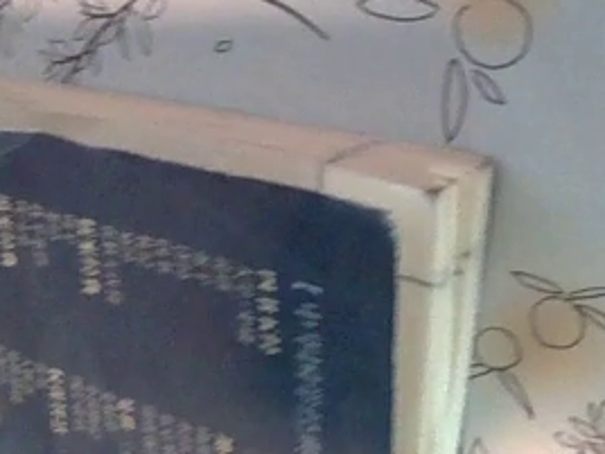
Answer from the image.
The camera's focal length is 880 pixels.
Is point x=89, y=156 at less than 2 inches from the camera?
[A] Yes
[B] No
B
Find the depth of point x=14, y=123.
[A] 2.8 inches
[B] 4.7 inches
B
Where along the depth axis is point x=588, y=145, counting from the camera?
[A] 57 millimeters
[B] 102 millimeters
B
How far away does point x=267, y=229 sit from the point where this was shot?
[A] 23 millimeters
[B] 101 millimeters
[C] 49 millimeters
B
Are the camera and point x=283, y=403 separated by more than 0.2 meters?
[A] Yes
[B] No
B
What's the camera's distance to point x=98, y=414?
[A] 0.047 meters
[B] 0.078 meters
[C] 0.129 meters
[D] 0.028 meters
C
